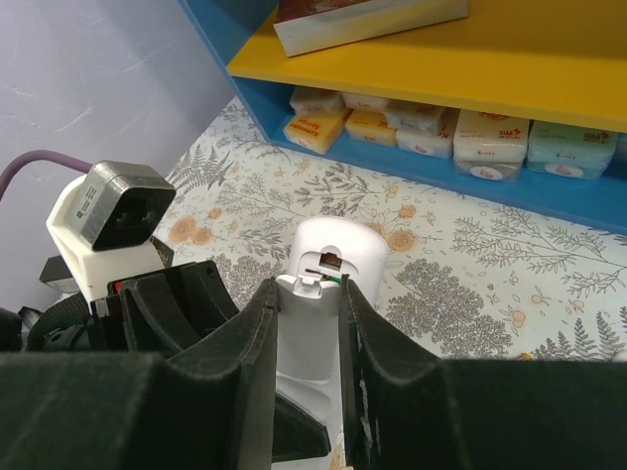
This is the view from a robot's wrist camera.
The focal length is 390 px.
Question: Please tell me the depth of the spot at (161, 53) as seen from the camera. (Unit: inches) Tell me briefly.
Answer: The spot at (161, 53) lies at roughly 23.9 inches from the camera.

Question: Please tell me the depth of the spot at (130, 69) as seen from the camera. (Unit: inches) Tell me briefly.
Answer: The spot at (130, 69) lies at roughly 22.9 inches from the camera.

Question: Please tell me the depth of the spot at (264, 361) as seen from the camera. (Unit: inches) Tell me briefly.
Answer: The spot at (264, 361) lies at roughly 3.5 inches from the camera.

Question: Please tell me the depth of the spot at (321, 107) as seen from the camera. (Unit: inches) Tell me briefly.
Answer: The spot at (321, 107) lies at roughly 20.3 inches from the camera.

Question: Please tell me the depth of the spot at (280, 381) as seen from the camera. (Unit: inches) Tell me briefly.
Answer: The spot at (280, 381) lies at roughly 7.3 inches from the camera.

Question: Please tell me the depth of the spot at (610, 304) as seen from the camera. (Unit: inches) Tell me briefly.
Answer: The spot at (610, 304) lies at roughly 13.5 inches from the camera.

